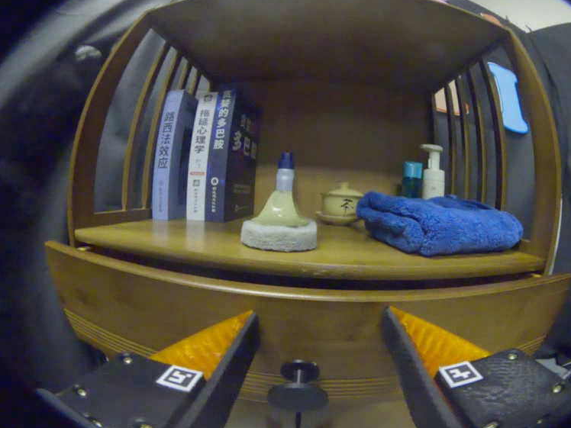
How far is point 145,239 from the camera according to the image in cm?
22.7

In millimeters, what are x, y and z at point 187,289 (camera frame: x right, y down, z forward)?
(-67, 56, 151)

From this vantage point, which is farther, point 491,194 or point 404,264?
point 491,194

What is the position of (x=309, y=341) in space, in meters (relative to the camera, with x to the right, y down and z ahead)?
(0.013, 0.094, 0.141)

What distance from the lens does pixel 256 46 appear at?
0.371 metres

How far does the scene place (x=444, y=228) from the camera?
194mm

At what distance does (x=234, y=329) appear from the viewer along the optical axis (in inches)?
4.82

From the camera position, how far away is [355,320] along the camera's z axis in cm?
13.8

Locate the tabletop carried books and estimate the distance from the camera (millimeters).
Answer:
[206, 157], 385 millimeters

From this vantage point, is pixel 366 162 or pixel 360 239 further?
pixel 366 162

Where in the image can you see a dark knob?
[299,372]

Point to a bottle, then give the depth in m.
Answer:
(282, 195), 0.251 m

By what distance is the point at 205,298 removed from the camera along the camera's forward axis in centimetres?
14.9

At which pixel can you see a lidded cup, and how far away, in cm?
(341, 203), 41.1 cm

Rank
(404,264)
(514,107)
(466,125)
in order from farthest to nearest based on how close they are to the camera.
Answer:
(514,107) → (466,125) → (404,264)

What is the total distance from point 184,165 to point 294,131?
262 millimetres

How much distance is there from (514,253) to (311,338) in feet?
0.853

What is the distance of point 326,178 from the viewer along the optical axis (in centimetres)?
53.4

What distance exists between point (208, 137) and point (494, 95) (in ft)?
1.541

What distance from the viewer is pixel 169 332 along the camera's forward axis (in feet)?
0.504

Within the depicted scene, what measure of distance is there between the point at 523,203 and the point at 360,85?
0.653 meters

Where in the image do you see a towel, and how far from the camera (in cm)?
(439, 224), 19.5 cm
